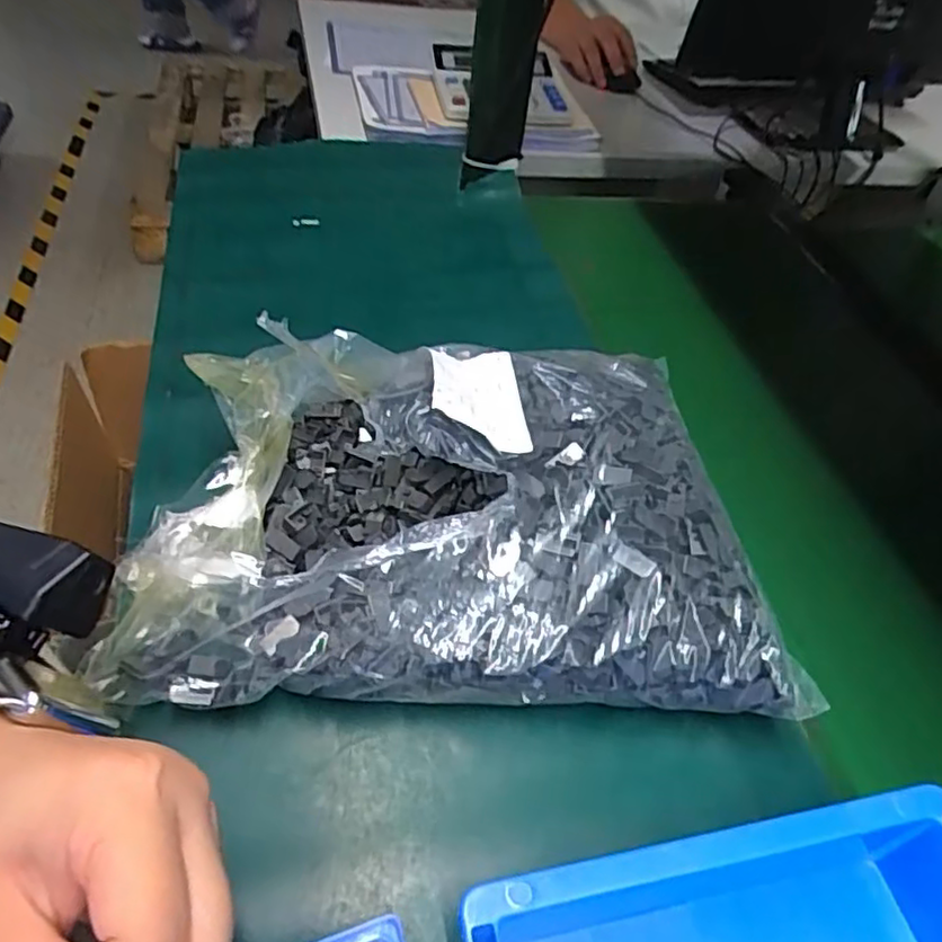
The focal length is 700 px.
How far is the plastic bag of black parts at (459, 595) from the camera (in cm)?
38.9
